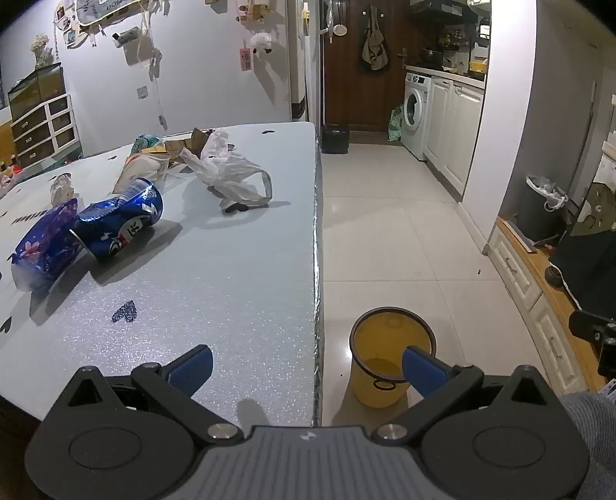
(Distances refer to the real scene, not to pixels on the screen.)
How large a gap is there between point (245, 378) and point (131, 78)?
1410 millimetres

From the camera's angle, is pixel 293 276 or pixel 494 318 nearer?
pixel 293 276

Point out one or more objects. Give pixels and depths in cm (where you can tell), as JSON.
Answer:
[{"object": "crumpled white plastic bag", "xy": [231, 169], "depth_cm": 30.4}, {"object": "blue flowered wrapper", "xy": [42, 250]}, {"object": "tiled floor", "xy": [393, 238], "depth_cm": 152.2}, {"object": "yellow bin", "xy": [385, 361], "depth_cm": 97.6}, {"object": "grey glittery table", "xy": [231, 277], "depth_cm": 23.6}, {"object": "crushed blue can", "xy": [123, 223], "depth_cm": 24.9}]

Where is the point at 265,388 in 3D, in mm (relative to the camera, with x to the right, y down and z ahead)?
(-25, 64, 165)

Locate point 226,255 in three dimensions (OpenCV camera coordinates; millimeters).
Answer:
(-75, -24, 257)

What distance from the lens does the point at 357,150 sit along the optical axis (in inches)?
101.22

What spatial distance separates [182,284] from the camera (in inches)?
9.12

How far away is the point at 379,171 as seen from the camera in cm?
219.3

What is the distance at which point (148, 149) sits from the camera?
0.42 metres

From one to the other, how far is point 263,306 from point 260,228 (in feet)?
0.34

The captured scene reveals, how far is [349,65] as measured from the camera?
7.841 ft

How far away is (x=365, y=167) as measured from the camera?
224.6cm

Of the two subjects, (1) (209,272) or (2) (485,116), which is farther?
(2) (485,116)

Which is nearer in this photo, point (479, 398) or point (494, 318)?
point (479, 398)

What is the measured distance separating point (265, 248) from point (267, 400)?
144mm

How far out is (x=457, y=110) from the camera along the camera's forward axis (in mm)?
1537

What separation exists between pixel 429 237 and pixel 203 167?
1.49m

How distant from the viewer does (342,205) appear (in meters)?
1.78
